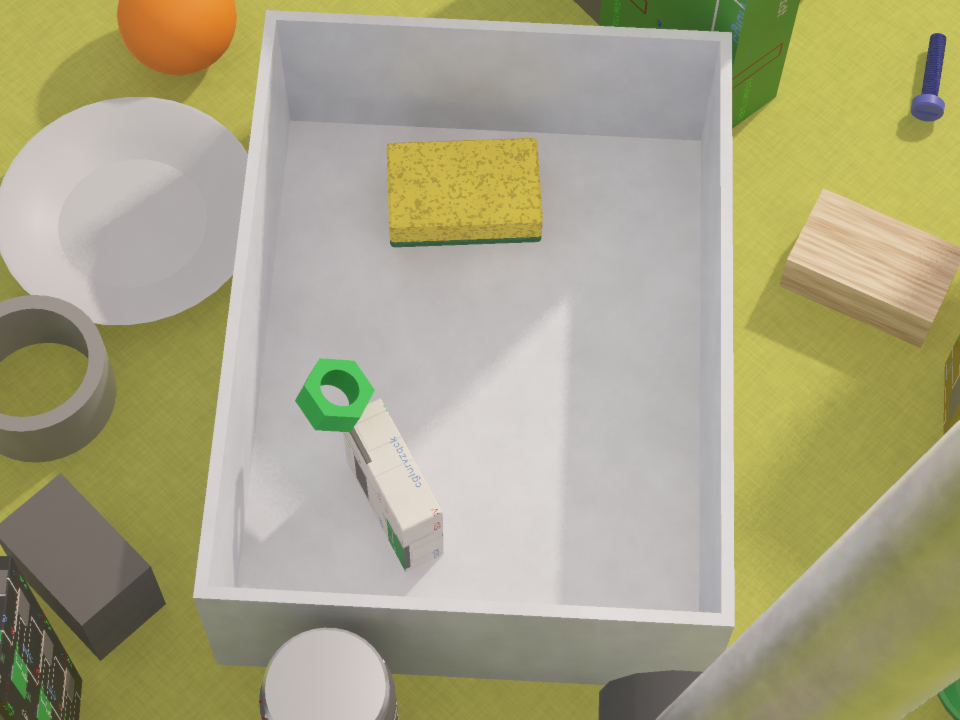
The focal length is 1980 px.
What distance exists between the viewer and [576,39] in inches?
50.08

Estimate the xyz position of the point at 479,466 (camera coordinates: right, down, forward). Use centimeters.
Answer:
(0.0, 6.8, 125.9)

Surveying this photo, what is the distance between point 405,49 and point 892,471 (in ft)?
1.37

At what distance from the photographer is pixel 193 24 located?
1336 millimetres

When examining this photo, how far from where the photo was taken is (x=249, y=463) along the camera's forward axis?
4.100 feet

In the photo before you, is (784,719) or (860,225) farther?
(860,225)

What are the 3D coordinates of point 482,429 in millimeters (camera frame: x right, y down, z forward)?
(2, 45, 1271)

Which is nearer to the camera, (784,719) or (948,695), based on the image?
(784,719)

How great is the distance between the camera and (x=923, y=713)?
1.19 m

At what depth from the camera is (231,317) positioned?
1.17 meters

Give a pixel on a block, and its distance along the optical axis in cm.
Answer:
(871,267), 128.8 cm

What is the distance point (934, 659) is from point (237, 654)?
58.8cm

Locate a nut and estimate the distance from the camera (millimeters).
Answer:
(342, 379), 1195 millimeters

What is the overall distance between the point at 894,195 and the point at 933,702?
35.8cm

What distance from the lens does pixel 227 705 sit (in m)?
1.19

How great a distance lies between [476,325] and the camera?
1.30 meters

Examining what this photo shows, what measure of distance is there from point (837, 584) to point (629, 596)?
20.42 inches

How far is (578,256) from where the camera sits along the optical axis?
1328 millimetres
